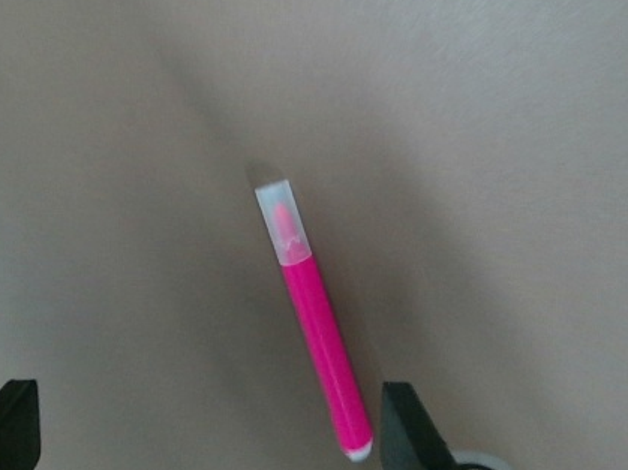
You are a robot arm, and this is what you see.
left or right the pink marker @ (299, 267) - right
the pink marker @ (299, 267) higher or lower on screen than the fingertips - higher
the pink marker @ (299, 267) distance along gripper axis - 97 millimetres
